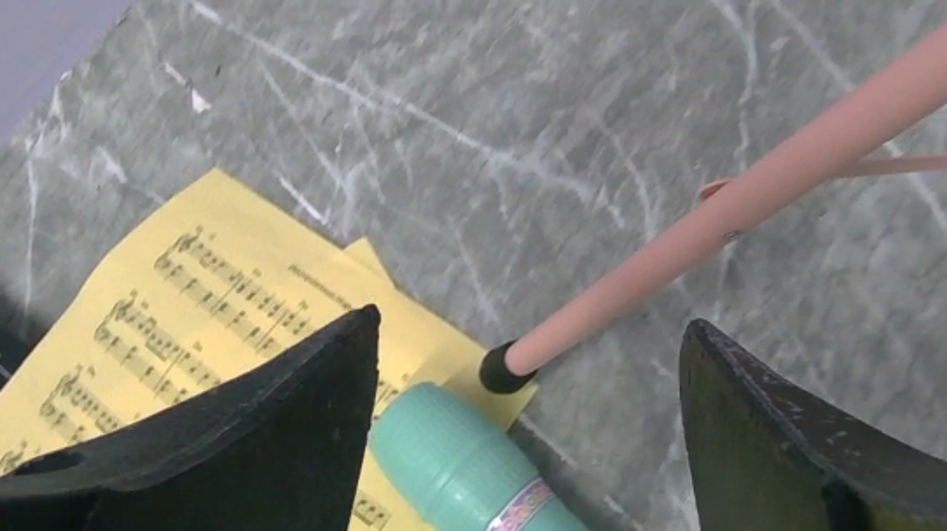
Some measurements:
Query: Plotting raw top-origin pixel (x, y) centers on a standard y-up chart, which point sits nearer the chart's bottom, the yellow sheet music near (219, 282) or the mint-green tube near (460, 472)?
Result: The yellow sheet music
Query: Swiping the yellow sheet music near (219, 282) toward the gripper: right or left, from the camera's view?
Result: Right
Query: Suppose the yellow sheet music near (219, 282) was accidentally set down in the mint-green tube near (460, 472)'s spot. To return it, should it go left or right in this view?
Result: Left
